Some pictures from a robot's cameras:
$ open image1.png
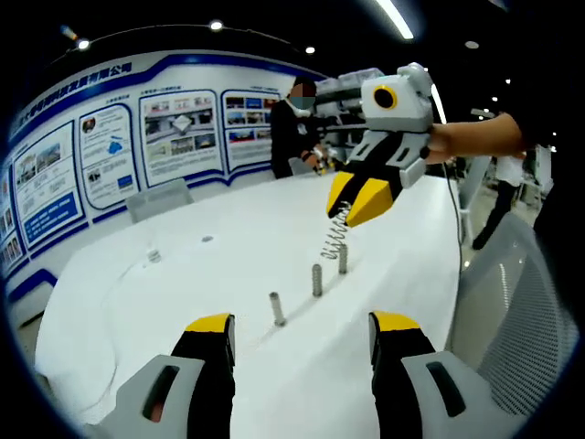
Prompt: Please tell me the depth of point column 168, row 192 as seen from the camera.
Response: 37.3 inches

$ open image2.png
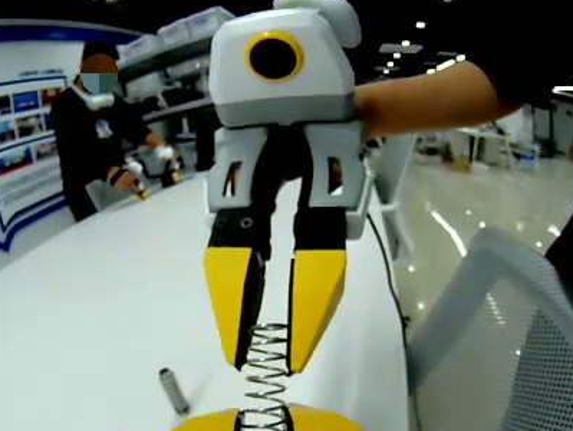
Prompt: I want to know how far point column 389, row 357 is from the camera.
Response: 11.7 inches

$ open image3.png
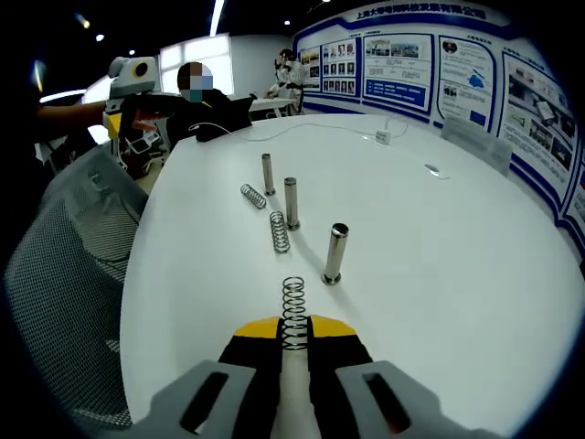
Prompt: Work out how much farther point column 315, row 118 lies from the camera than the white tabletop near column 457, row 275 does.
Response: 23.7 inches

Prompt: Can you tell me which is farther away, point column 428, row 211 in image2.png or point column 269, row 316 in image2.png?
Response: Point column 428, row 211 in image2.png

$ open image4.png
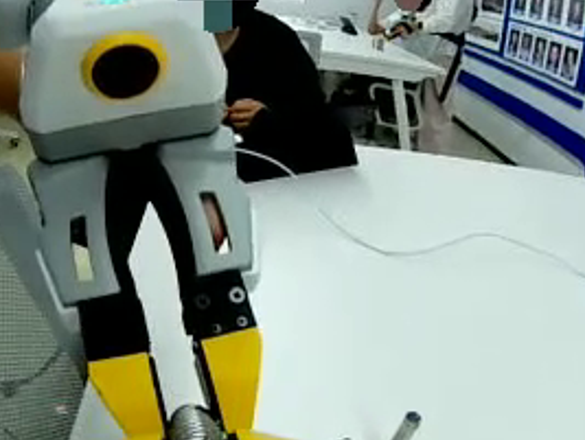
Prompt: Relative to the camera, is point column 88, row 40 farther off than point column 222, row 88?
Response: No

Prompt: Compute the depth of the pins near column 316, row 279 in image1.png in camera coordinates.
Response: 11.2 inches

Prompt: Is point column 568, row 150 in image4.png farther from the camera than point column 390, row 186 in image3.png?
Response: Yes

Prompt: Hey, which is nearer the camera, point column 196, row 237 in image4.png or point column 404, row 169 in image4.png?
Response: Point column 196, row 237 in image4.png

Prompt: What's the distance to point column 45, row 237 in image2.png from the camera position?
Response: 72.3 inches

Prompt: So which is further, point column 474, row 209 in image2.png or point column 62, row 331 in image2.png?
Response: Point column 474, row 209 in image2.png

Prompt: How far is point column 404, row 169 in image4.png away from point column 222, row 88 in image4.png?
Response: 26.7 inches

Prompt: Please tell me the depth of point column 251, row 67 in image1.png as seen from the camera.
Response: 77.4 inches

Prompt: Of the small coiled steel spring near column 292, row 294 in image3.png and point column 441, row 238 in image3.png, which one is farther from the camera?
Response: Point column 441, row 238 in image3.png

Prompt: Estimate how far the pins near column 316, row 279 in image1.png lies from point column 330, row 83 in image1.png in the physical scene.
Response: 111.7 inches

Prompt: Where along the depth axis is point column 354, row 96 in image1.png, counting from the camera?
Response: 90.8 inches

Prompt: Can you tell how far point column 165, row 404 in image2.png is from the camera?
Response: 9.9 inches

